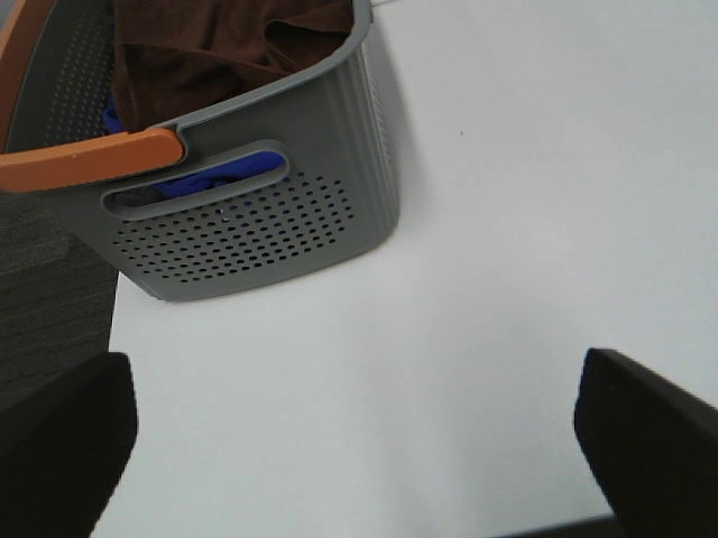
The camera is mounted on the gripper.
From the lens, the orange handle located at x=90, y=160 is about 0.31 meters away.
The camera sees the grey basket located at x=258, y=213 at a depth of 0.38 meters.
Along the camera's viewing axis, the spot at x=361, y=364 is 0.40 meters out.
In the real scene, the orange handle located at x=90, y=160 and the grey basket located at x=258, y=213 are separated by 0.11 meters, point to point.
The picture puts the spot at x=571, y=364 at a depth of 0.37 meters.
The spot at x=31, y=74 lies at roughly 0.42 meters from the camera.
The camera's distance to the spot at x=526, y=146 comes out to 0.48 meters.
